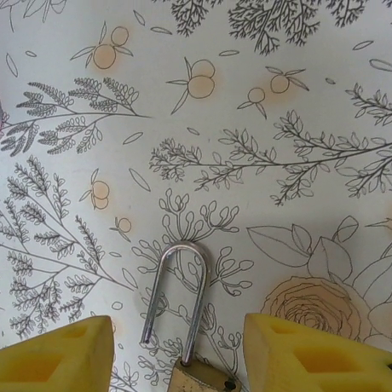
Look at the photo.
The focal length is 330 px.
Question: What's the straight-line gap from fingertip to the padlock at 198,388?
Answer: It's 0.064 metres.

